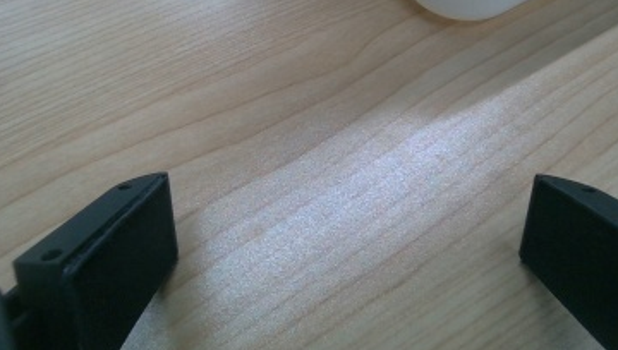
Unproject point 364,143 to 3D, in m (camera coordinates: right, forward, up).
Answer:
(0.017, 0.113, 0.010)

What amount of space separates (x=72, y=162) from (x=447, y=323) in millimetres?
114

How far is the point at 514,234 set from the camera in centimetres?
10.0

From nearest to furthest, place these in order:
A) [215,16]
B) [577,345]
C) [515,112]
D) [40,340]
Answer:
[40,340], [577,345], [515,112], [215,16]

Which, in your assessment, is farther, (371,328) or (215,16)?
(215,16)

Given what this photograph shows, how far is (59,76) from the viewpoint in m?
0.127

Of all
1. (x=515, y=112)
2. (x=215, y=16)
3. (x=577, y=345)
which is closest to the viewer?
(x=577, y=345)

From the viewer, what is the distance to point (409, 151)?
11.1 centimetres

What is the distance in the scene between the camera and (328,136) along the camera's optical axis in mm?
114

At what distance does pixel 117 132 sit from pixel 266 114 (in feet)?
0.154

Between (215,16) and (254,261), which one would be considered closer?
(254,261)

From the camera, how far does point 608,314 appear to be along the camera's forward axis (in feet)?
0.204

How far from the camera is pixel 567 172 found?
0.107 metres

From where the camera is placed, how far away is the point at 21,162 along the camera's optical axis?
113mm

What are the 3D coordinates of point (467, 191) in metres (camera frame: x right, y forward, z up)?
(0.045, 0.105, -0.005)

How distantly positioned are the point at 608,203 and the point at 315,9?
11.1 centimetres

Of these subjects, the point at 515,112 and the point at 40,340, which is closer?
the point at 40,340

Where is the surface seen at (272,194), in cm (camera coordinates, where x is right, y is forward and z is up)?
(-1.0, 10.7, -0.6)

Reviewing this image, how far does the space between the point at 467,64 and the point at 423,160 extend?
0.138 ft

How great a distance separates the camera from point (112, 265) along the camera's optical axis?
65mm

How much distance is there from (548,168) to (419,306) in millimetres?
57

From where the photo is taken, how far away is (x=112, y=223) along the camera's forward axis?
6.7 cm

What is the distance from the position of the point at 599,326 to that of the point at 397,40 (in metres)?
0.101
